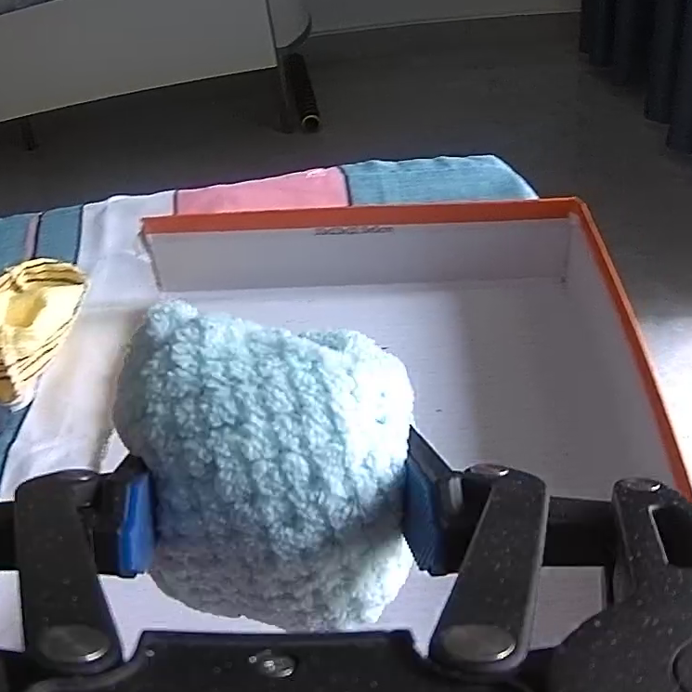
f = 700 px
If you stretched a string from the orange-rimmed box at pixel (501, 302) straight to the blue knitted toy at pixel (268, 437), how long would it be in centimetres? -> 25.8 cm
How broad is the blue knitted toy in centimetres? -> 4.6 cm
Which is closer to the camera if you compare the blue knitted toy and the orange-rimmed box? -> The blue knitted toy
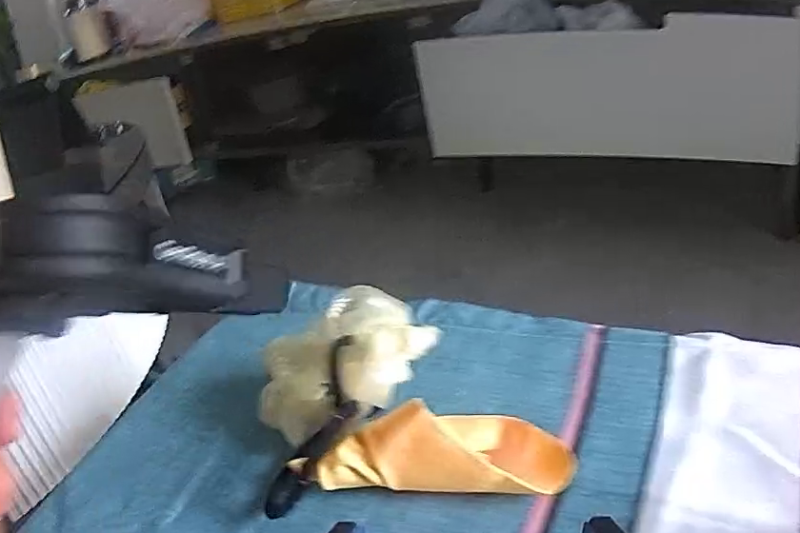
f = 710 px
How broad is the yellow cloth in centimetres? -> 3.1 cm
